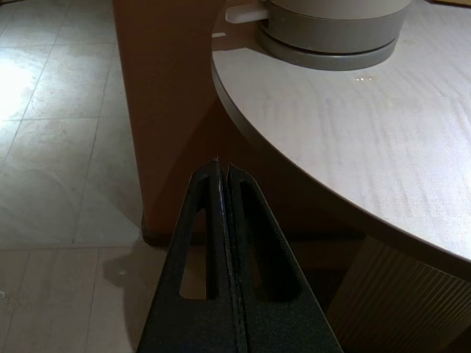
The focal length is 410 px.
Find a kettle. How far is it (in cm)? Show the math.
Pixel: (330, 11)
Edge pixels: (227, 18), (404, 18)
Size in pixels = 404 - 227 = 177 px
Real size ≈ 15.6 cm
Distance from the camera = focal length * real size / size in pixels = 410 * 15.6 / 177 = 36.1 cm
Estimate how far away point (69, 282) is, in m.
1.016
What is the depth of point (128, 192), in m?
1.205
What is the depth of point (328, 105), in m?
0.336
